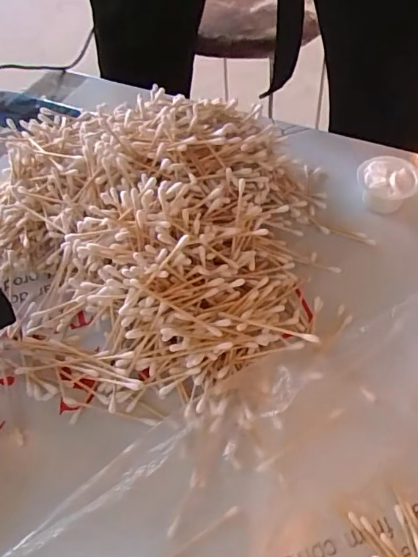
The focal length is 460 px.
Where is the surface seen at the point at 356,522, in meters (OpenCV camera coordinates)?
(0.091, 0.149, 0.272)

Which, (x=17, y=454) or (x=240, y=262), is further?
(x=240, y=262)

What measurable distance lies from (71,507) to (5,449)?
0.310ft

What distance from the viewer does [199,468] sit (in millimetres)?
295

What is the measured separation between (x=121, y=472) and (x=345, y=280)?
23.0cm

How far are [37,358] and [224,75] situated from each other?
0.83m

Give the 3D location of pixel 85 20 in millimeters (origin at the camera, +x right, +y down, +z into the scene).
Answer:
(-566, -1179, 2238)

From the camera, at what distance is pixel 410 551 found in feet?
0.85

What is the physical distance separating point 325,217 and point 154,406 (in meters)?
0.23

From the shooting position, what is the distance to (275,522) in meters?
0.28

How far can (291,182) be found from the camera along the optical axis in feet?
1.47

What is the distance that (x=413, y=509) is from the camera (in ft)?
0.90

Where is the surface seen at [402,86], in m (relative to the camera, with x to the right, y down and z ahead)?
(0.216, -0.213, 0.526)

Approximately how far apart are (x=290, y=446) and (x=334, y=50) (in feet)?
1.45

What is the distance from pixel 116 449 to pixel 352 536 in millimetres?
169

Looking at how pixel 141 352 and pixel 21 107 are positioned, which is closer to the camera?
pixel 141 352

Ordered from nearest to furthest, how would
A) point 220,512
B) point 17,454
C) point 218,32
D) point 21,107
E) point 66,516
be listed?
point 66,516
point 220,512
point 17,454
point 21,107
point 218,32

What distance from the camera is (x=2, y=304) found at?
347 millimetres

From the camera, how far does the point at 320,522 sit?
274 millimetres

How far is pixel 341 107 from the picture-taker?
57.0 cm

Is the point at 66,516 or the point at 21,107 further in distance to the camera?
the point at 21,107

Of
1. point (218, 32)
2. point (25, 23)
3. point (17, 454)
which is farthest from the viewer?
point (25, 23)

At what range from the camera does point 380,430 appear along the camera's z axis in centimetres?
30.2
